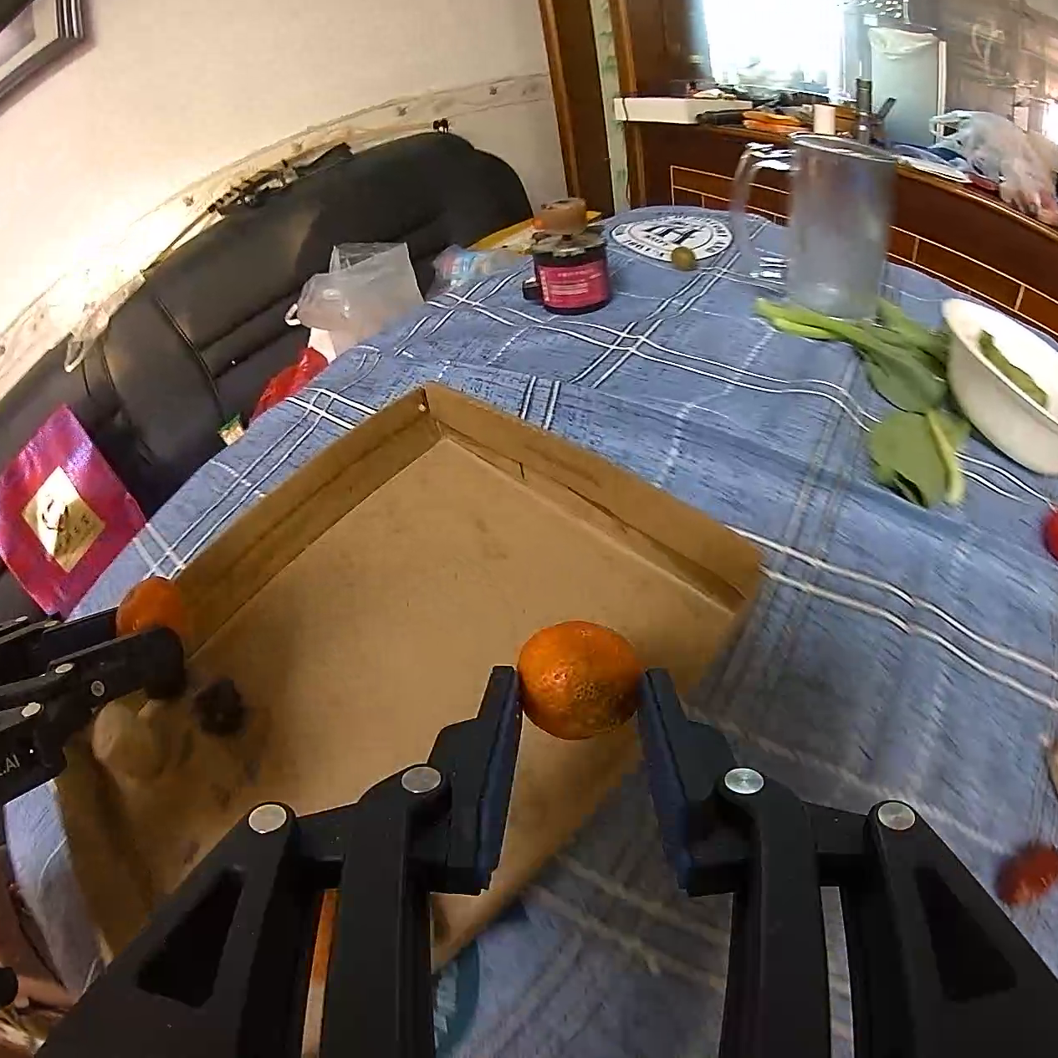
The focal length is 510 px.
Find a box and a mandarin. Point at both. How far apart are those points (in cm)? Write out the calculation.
Box: pixel (360, 603), depth ≈ 21.9 cm
Mandarin: pixel (579, 671), depth ≈ 11.3 cm
Offset in the image plane ≈ 9.8 cm
Depth offset = 21.9 − 11.3 = 10.6 cm
Straight-line distance = √(offset in the image plane² + depth offset²) = √(9.8² + 10.6²) = 14.4 cm
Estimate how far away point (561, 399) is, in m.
0.27
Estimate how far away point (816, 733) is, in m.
0.16
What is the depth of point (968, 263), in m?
0.54
